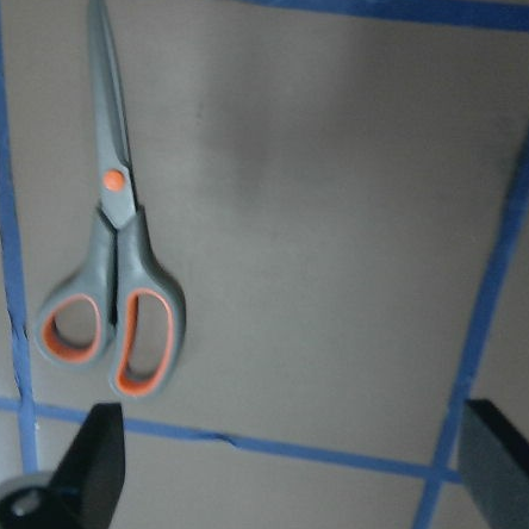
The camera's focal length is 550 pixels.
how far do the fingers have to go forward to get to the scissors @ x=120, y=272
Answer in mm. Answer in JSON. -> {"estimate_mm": 127}
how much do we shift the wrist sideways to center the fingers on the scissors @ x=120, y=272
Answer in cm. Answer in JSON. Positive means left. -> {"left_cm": 8}
